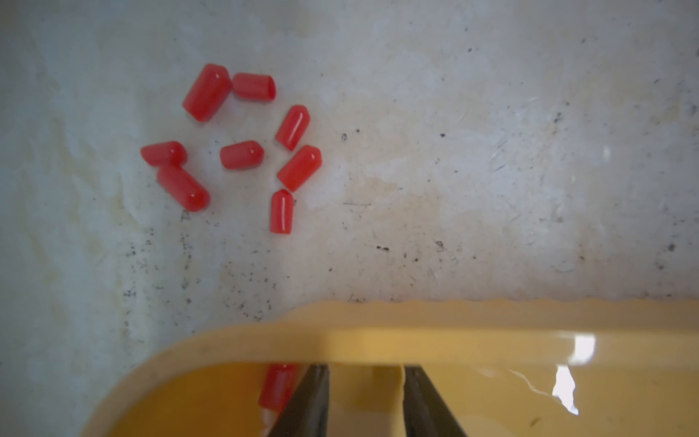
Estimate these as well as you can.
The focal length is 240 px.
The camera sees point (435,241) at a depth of 0.10 meters.
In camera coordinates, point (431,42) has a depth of 0.10 meters.
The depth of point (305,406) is 0.07 meters.
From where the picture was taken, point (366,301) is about 0.10 meters away.
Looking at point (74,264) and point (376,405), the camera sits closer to point (376,405).
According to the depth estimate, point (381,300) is 0.10 meters from the camera.
